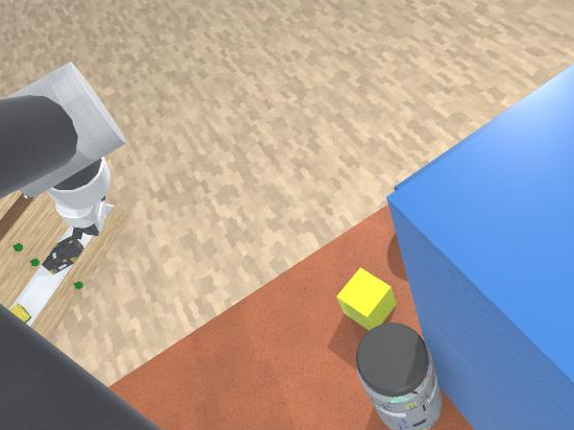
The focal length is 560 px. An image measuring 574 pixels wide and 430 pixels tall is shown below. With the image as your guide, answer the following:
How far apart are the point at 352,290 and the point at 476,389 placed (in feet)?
0.733

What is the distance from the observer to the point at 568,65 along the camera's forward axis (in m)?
2.004

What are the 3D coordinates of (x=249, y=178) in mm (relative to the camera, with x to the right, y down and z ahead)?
(-141, -141, 2144)

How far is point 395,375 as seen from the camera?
1.638 ft

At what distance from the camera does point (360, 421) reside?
2.031 ft

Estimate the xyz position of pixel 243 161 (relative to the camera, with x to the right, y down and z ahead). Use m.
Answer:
(-0.171, -0.216, 2.211)

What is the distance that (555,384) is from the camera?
28.4 centimetres

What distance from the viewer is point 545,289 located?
29.0 centimetres

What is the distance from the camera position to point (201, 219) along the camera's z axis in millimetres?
2095

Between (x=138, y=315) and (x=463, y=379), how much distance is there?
1.603 metres

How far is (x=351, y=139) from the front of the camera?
2.109 m

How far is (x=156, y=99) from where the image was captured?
103.12 inches

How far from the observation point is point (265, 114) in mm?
2336

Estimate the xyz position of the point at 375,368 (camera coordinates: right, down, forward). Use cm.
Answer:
(8.0, 13.9, 50.8)
